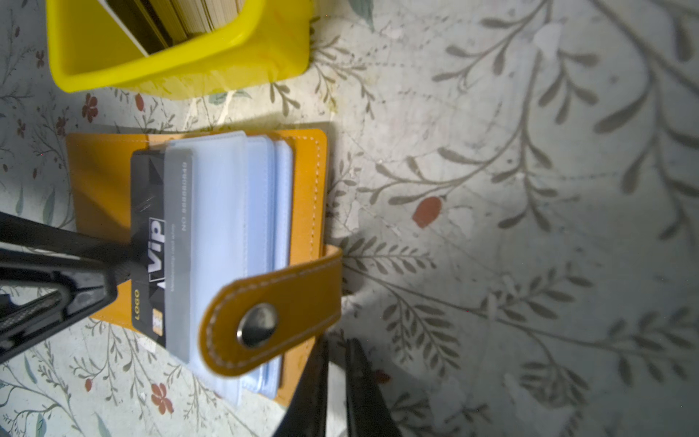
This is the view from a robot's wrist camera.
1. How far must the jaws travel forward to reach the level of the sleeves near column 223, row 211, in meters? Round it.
~0.03 meters
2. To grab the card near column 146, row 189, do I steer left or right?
Left
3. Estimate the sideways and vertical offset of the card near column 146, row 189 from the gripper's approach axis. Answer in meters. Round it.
Left by 0.09 meters / up by 0.05 meters
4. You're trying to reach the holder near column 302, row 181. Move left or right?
Left
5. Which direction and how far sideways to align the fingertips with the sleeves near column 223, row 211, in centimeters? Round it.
Left by 4 centimeters
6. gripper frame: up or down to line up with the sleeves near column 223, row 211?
Up
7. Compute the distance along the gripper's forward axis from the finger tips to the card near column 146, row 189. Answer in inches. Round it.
~2 inches
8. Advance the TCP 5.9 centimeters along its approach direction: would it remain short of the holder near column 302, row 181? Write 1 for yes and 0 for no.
0
